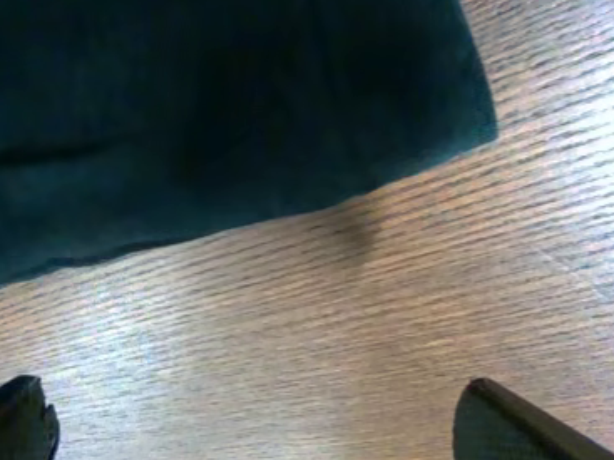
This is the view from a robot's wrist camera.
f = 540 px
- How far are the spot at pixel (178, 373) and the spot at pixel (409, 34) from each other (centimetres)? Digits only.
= 11.0
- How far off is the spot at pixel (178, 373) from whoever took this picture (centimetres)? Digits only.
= 15.3
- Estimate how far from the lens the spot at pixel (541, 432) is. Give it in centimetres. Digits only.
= 7.5
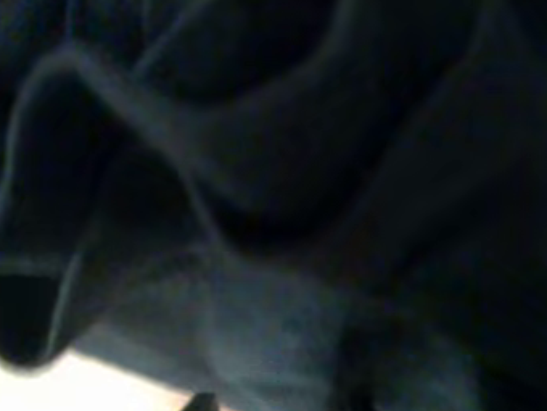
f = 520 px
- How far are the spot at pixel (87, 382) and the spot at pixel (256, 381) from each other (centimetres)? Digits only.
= 5.8
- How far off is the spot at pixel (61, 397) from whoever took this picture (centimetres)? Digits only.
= 14.7
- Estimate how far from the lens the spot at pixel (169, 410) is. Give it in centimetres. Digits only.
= 13.3
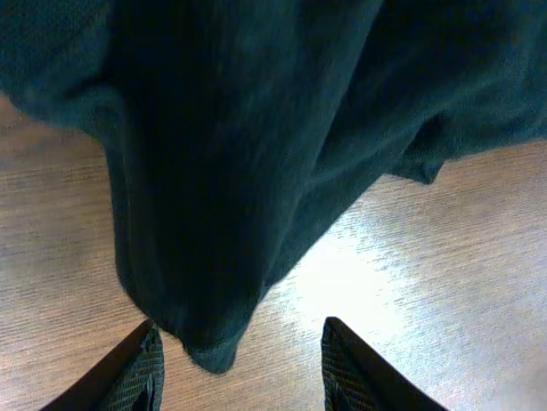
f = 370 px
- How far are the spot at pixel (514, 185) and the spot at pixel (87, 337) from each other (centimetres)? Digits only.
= 17.6
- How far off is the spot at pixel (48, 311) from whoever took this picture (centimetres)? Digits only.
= 10.2
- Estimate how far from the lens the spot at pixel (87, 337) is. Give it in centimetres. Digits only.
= 11.0
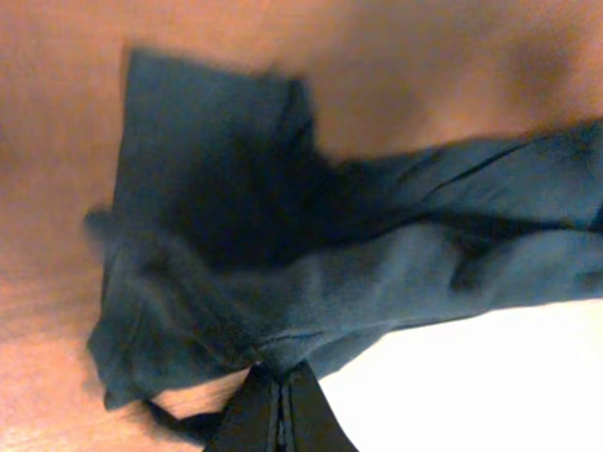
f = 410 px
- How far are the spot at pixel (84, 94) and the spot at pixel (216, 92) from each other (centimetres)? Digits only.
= 8.4
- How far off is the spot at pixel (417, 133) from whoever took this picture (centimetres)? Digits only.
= 33.9
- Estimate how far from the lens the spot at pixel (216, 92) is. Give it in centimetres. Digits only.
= 28.1
